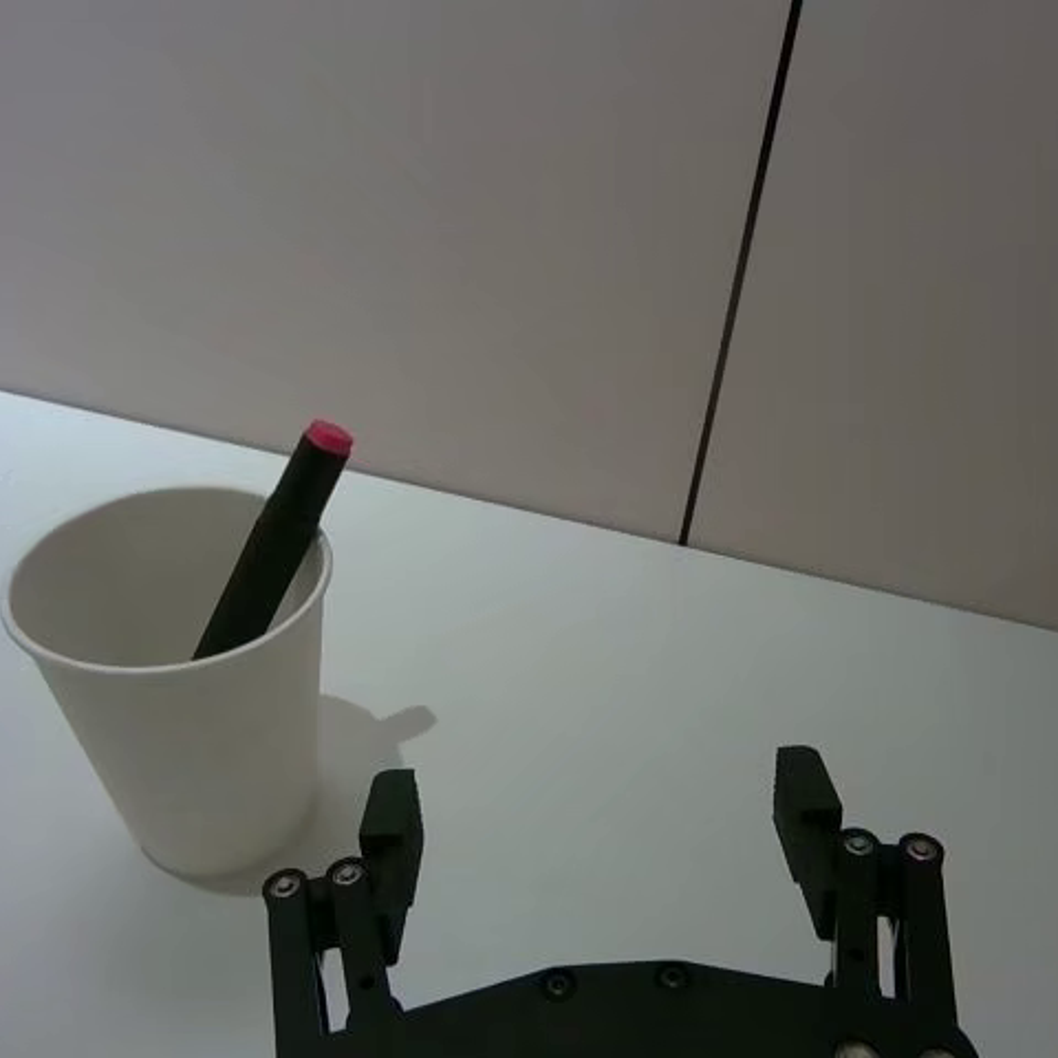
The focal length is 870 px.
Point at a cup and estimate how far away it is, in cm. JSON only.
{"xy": [201, 748], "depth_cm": 26.8}
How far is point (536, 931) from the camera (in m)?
0.309
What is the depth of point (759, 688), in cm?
41.6
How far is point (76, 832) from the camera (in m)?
0.319
